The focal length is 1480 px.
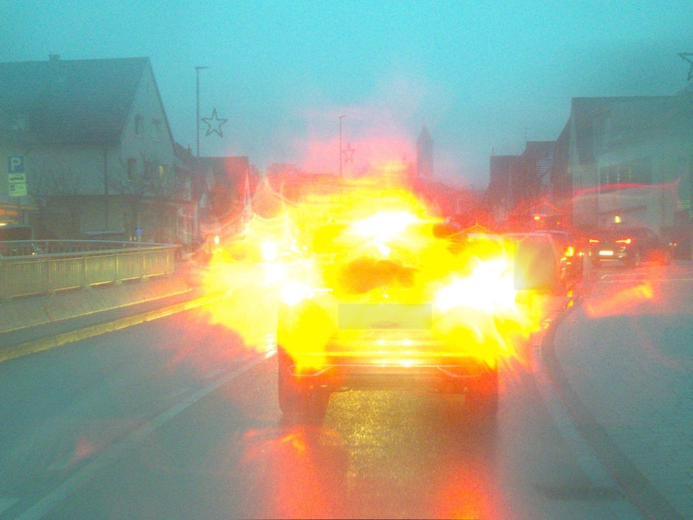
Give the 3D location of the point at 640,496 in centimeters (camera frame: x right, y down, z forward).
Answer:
(174, 139, 876)

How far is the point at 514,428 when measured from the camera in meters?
11.4

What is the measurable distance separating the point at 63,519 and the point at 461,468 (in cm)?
400

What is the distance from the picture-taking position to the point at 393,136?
11238 millimetres

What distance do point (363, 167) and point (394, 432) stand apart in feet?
6.61

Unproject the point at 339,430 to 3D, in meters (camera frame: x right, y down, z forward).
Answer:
(-0.05, 1.29, 11.28)

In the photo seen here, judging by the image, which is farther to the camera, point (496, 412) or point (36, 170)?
point (36, 170)

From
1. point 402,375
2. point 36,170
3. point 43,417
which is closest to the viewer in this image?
point 402,375

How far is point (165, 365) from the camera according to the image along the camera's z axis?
17.4m

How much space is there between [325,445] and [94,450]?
169 cm

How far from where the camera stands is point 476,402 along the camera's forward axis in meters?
11.2

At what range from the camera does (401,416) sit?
11.3 meters

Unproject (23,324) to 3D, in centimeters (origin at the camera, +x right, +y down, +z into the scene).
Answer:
(-451, 89, 2077)

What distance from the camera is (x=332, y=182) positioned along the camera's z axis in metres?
11.3

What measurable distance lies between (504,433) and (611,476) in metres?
2.12

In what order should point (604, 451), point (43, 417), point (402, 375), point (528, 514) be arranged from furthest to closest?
point (43, 417), point (402, 375), point (604, 451), point (528, 514)

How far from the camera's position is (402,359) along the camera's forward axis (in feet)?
36.9

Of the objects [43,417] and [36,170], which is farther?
[36,170]

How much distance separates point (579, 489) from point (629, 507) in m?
0.72

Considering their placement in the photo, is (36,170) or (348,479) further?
(36,170)

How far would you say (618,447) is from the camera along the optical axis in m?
10.5

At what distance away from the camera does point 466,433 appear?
11266mm

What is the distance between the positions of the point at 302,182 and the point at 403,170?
2.54ft
